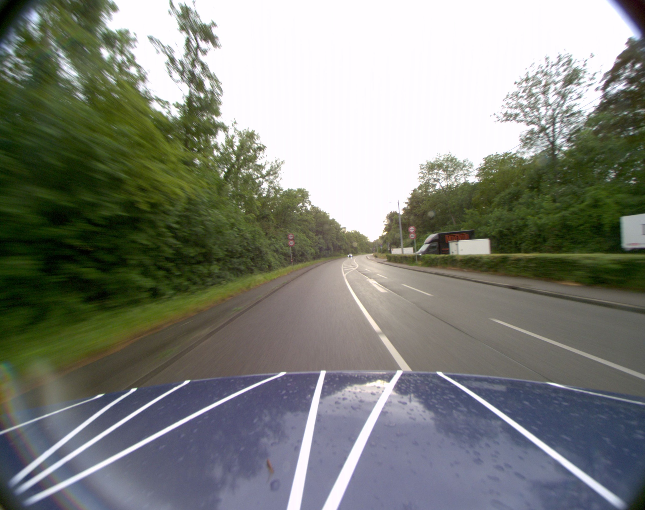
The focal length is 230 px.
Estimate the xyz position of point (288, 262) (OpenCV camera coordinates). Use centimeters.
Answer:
(-421, 58, 2663)

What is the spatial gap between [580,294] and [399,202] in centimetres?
2979

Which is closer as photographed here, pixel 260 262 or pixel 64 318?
pixel 64 318

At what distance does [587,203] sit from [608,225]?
2161 mm

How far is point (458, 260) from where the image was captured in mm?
14459

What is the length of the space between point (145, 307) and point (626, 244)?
2970 cm

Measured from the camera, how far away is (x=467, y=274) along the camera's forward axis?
13.0 m

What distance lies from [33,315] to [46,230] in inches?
79.5

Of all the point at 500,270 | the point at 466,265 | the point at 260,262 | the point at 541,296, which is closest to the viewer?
the point at 541,296

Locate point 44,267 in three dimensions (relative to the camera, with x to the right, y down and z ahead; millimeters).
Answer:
(-6638, 239, 5377)

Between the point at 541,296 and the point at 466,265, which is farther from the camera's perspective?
the point at 466,265

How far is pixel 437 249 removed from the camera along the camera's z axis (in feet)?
77.3

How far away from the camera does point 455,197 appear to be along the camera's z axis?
39.3 metres

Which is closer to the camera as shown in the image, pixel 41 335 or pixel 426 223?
pixel 41 335

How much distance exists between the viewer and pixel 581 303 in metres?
6.09

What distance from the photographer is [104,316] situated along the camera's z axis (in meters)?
6.42

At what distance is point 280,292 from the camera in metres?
10.6

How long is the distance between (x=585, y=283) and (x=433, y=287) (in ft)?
14.9

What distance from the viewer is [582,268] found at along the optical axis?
7291mm

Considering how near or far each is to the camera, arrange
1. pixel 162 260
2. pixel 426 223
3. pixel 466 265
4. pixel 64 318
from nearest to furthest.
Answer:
pixel 64 318 → pixel 162 260 → pixel 466 265 → pixel 426 223

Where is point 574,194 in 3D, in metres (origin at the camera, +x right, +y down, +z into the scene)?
(24.73, -6.16, 22.36)

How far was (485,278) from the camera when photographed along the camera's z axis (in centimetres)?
1106

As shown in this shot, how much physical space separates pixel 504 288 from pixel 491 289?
0.42 metres
